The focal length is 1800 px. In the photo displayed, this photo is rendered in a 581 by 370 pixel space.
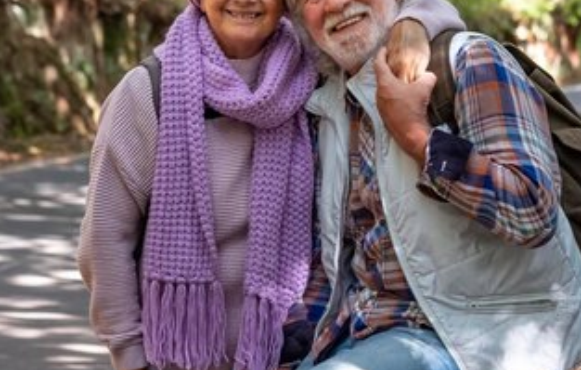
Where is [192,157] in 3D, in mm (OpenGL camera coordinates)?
(-238, 67, -4365)

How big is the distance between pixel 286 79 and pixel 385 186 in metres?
0.46

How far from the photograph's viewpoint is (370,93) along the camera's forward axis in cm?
426

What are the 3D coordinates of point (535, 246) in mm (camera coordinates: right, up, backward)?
(540, -135, -4024)

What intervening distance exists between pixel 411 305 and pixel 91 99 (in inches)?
1077

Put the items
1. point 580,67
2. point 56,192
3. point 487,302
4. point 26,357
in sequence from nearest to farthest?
point 487,302 < point 26,357 < point 56,192 < point 580,67

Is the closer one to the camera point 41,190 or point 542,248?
point 542,248

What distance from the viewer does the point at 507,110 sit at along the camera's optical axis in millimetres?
4062

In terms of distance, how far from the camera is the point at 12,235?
53.0 ft

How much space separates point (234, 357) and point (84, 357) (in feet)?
19.8

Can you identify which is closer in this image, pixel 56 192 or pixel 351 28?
pixel 351 28

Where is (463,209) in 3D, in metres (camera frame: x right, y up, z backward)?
(0.38, -0.05, -3.96)

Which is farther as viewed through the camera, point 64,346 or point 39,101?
point 39,101

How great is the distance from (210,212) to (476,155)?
75 centimetres

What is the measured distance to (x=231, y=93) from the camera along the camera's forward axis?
436 centimetres

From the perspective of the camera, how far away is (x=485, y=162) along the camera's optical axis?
3954mm

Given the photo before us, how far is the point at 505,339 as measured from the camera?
4086 millimetres

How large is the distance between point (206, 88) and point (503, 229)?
0.87 metres

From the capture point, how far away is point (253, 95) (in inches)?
172

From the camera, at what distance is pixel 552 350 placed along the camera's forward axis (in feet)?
13.5

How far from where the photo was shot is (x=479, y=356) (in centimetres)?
408

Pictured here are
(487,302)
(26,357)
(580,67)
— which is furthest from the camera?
(580,67)

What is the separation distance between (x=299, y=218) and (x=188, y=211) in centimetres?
28
